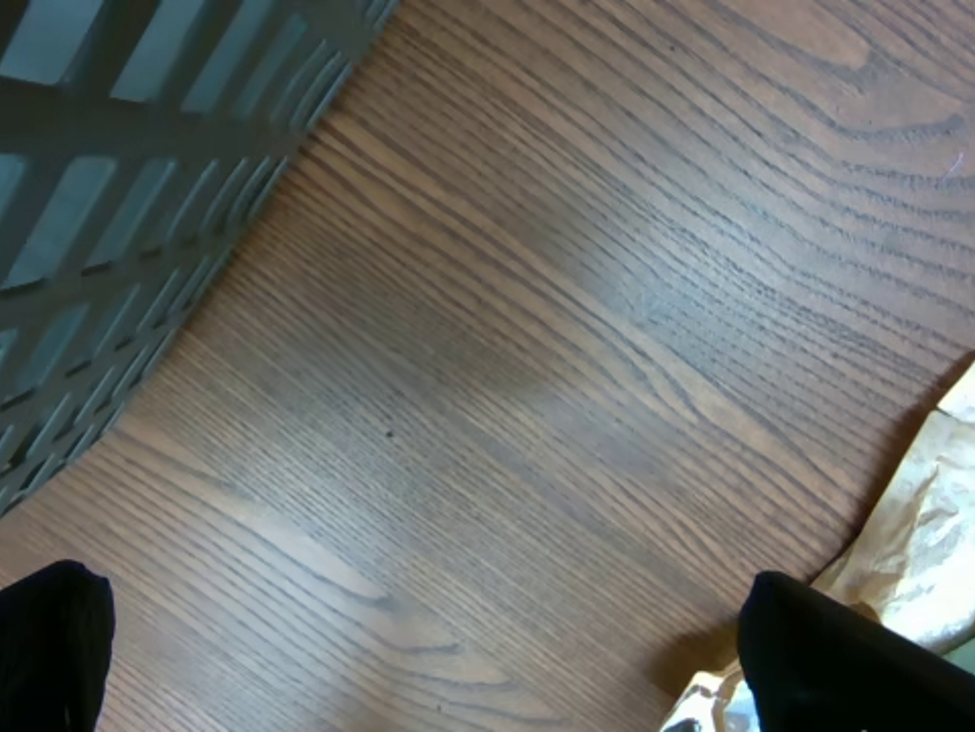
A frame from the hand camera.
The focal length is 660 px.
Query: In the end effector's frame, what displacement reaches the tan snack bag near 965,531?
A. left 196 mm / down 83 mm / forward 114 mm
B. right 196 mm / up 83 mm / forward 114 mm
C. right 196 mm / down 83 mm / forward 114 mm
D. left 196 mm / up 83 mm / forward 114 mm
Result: C.
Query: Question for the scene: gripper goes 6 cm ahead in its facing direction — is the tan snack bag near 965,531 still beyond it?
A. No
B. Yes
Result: B.
